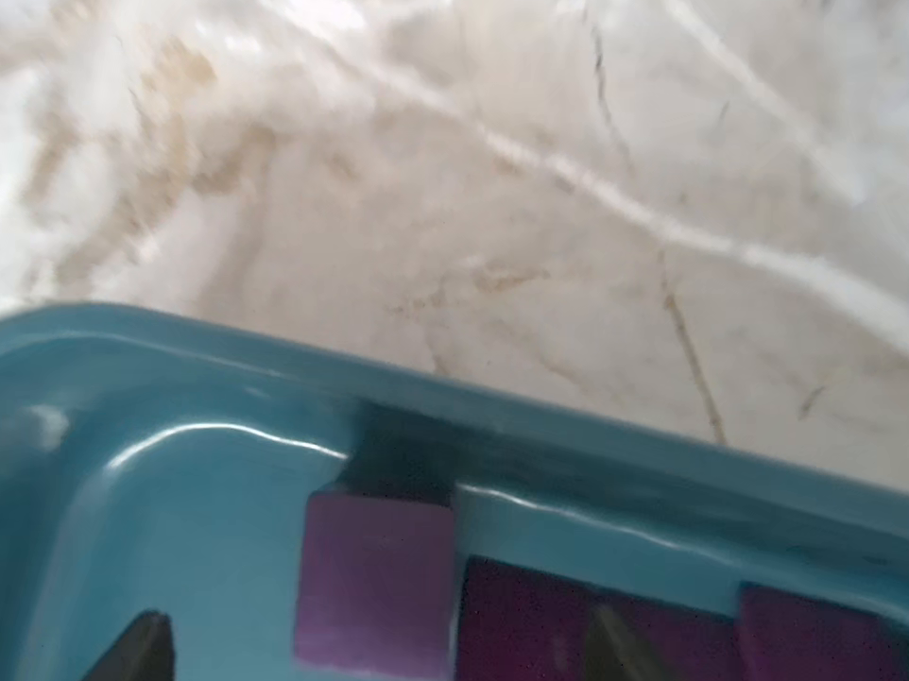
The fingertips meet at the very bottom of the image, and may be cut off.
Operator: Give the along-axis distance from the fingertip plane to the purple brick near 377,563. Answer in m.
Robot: That'd be 0.025 m.
